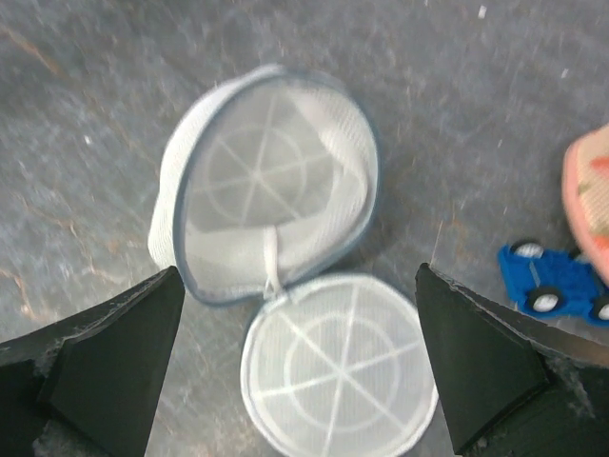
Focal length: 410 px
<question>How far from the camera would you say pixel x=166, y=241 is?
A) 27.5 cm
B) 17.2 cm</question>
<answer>A</answer>
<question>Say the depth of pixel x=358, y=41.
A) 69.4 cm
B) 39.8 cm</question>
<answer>B</answer>
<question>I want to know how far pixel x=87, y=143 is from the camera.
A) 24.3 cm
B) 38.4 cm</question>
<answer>B</answer>
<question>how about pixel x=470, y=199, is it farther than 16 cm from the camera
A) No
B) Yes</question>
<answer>B</answer>
